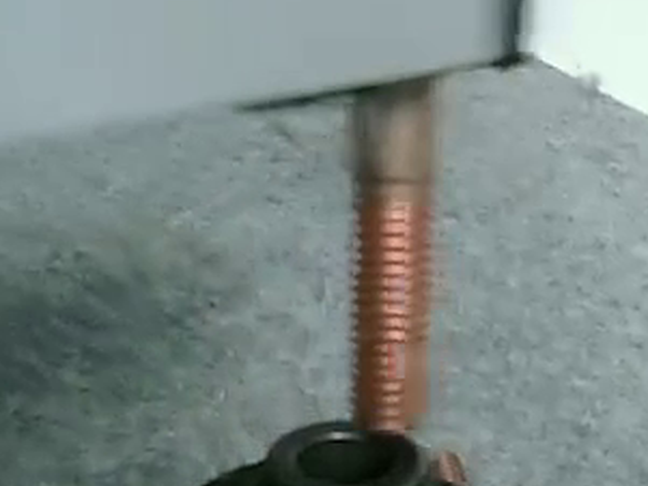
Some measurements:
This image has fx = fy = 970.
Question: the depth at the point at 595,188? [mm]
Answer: approximately 405 mm

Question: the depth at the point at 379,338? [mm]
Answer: approximately 115 mm

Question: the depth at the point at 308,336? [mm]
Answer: approximately 300 mm

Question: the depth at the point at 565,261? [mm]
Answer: approximately 357 mm

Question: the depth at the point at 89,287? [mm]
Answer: approximately 303 mm

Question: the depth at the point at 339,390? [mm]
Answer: approximately 283 mm

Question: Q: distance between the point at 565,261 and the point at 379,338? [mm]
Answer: approximately 257 mm

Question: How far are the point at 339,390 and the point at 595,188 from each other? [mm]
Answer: approximately 177 mm

